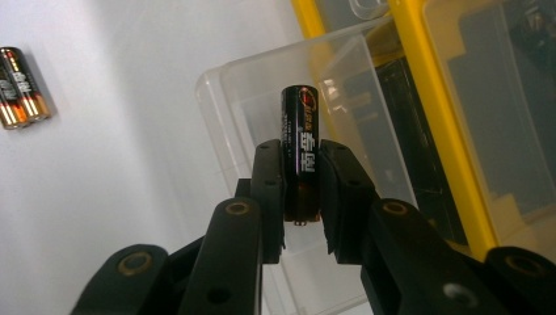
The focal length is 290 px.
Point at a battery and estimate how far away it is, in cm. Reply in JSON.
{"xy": [300, 152], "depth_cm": 10.1}
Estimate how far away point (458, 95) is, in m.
0.117
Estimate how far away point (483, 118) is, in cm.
11.8
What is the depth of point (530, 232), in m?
0.120
